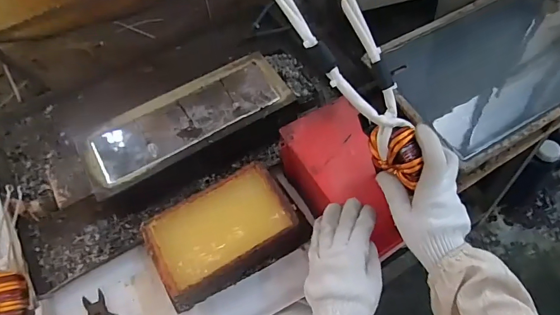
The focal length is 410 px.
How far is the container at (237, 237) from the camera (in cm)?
61.1
